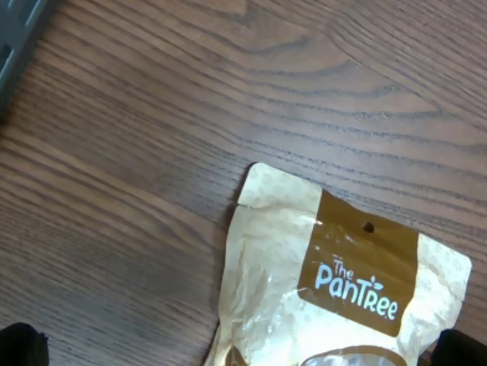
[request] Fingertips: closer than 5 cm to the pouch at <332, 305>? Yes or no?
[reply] No
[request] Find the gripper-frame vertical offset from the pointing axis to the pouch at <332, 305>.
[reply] 6.9 cm down
